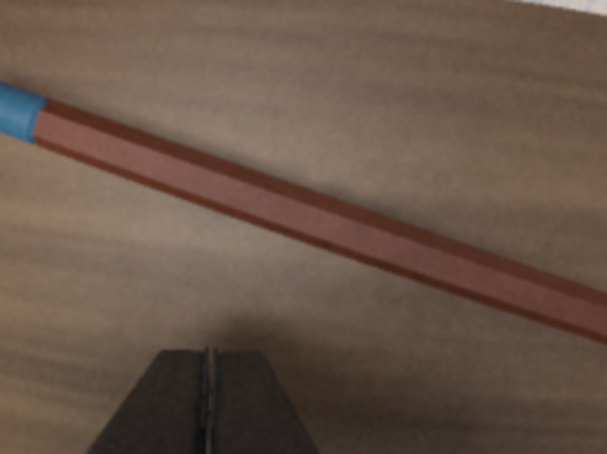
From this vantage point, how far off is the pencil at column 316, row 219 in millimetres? About 97 mm.
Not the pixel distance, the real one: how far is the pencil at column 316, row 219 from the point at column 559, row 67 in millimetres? approx 48 mm
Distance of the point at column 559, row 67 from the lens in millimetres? I'd say 101 mm.
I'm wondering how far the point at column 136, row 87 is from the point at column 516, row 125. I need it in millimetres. Looks like 63 mm.
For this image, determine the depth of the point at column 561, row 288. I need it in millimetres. It's 99 mm away.
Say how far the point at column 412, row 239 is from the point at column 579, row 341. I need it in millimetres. Around 38 mm, point to point.
